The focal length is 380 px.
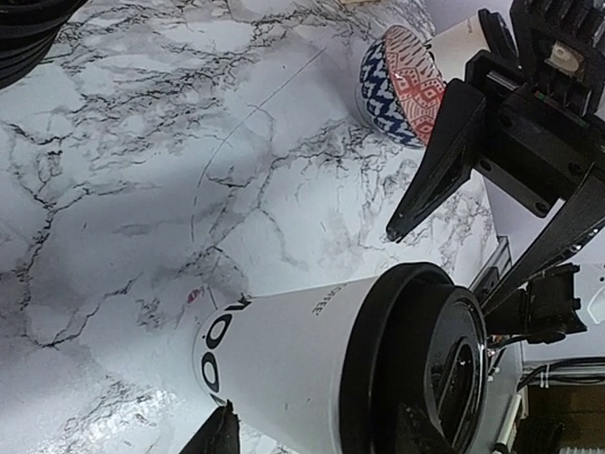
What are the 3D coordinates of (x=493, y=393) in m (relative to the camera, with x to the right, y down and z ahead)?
(0.294, 0.259, 0.505)

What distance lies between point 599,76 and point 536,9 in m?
0.030

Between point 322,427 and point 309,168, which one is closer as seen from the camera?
point 322,427

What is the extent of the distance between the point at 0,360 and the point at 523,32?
0.764 ft

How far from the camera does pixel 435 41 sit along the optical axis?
40.8cm

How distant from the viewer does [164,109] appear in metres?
0.195

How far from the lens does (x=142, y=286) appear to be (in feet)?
0.573

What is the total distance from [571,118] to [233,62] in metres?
0.200

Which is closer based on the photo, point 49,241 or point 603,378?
point 49,241

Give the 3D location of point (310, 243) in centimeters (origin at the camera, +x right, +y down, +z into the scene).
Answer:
(0.5, 1.1, 26.1)

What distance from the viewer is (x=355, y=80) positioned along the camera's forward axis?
33.4cm

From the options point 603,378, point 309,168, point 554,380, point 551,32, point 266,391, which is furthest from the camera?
point 554,380

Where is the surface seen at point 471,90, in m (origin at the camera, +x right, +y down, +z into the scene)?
(0.076, -0.062, 0.154)

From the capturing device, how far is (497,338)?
458 millimetres

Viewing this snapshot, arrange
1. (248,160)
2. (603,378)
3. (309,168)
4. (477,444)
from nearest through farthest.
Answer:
(248,160) < (309,168) < (477,444) < (603,378)

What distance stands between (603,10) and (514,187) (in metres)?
0.126

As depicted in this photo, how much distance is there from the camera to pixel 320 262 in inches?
10.49

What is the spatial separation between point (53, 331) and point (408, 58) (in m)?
0.322

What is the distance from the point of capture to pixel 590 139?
12.9 cm

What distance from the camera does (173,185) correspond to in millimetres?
194

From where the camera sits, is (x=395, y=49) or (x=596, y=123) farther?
(x=395, y=49)

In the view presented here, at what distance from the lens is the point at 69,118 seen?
15.6 centimetres

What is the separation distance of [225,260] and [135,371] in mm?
79
